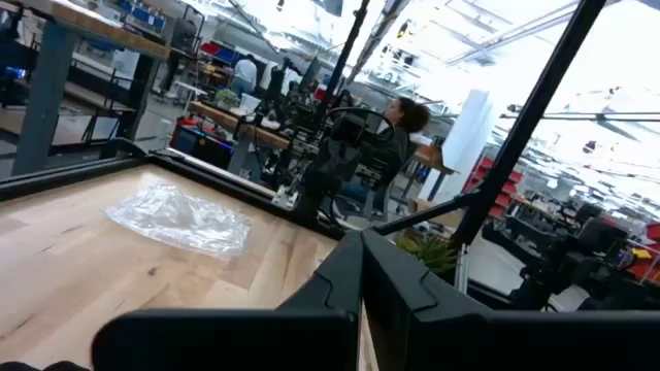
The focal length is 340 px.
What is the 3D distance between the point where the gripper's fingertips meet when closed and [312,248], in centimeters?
57.3

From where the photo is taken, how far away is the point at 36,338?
0.267 metres

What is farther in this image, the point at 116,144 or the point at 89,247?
the point at 116,144

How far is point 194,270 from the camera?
0.442 m

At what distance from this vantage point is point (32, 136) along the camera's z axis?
1233 mm

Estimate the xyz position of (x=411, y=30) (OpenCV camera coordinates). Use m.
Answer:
(1.131, -2.245, 4.714)

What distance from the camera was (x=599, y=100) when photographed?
433.9 cm

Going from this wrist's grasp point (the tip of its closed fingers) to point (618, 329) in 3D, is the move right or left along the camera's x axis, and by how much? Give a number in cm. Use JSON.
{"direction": "right", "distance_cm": 2.0}

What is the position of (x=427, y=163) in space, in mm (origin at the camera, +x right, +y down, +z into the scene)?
(1282, -339, 4499)

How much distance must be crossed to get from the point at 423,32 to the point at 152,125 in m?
3.887

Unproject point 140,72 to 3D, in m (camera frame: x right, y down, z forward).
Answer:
(-1.014, -0.613, 1.752)

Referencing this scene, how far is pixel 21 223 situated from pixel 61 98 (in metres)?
1.156

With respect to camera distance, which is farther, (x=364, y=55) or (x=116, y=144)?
(x=364, y=55)

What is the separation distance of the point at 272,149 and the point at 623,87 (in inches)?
173.96

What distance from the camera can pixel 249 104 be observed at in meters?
2.677

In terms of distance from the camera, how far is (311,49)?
4.506m

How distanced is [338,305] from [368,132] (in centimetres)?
60.3

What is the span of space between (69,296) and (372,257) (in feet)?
1.189

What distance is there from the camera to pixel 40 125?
4.020 ft

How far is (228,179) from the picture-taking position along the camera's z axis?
0.818 metres

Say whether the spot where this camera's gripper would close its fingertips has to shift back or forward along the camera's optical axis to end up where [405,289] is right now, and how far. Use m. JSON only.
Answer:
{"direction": "back", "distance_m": 0.044}

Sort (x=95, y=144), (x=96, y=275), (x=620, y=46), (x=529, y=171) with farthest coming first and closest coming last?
(x=529, y=171)
(x=620, y=46)
(x=95, y=144)
(x=96, y=275)

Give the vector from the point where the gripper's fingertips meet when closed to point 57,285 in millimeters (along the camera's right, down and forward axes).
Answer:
(-279, 77, 214)

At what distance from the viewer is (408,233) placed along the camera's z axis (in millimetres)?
810

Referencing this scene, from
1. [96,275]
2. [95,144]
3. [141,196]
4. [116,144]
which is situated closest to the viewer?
[96,275]

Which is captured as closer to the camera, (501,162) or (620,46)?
(501,162)

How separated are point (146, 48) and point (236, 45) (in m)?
3.281
